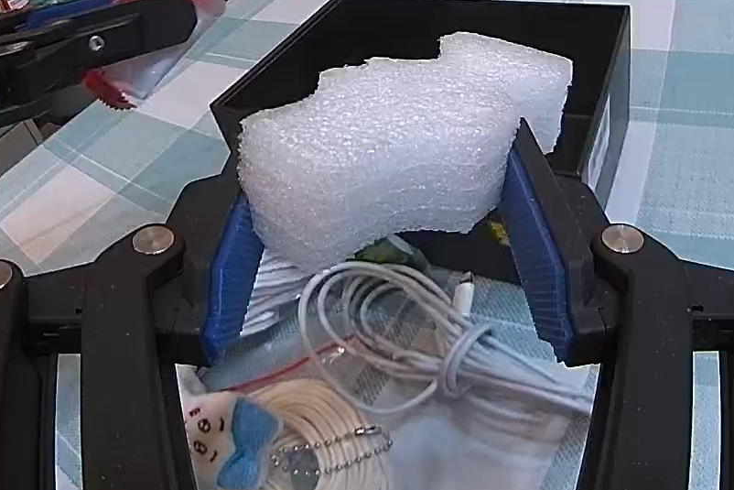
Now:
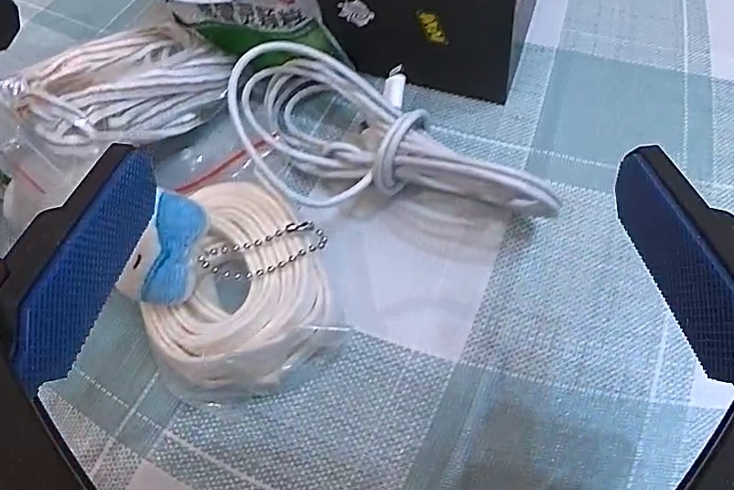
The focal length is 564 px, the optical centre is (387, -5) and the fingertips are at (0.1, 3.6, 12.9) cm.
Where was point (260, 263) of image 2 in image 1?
[329, 460]
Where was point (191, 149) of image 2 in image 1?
[271, 343]
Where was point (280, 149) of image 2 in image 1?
[353, 352]
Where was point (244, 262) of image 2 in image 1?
[314, 457]
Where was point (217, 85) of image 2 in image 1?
[294, 286]
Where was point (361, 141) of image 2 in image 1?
[432, 341]
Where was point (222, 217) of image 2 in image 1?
[297, 414]
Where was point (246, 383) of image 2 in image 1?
out of view
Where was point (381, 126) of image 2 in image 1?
[448, 338]
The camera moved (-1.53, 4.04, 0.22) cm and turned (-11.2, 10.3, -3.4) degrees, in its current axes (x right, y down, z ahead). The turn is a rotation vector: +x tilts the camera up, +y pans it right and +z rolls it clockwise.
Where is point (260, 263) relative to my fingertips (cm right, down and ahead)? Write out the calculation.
Match in image 1: (329, 460)
Lens distortion: too large to triangulate
Depth by eye ≈ 15.8 cm
Right of the camera ≈ -3.9 cm
Down from the camera ≈ 8.3 cm
Offset = (right, down, depth) - fingertips = (-3.9, 8.3, 15.8) - (0.1, 3.6, 12.9) = (-4.0, 4.7, 2.9) cm
If I closed now, would that point be between the fingertips? no
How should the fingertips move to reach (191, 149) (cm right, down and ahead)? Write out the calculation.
Match in image 1: (271, 343)
Lens distortion: too large to triangulate
Depth by eye ≈ 21.4 cm
Right of the camera ≈ -8.0 cm
Down from the camera ≈ 6.3 cm
Offset = (right, down, depth) - fingertips = (-8.0, 6.3, 21.4) - (0.1, 3.6, 12.9) = (-8.1, 2.7, 8.5) cm
If I closed now, would that point be between the fingertips? no
